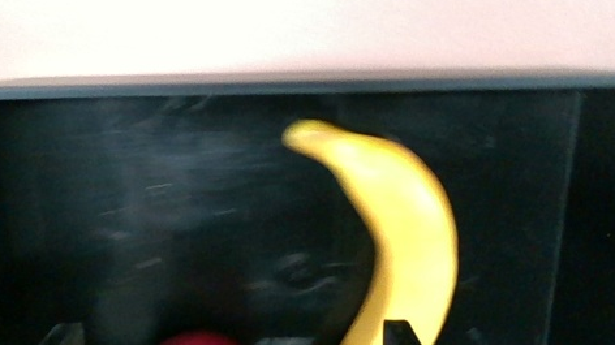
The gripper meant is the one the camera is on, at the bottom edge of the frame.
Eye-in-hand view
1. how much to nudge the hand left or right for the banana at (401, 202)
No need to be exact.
8 cm to the right.
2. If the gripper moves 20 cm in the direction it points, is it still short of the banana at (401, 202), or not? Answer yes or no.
No.
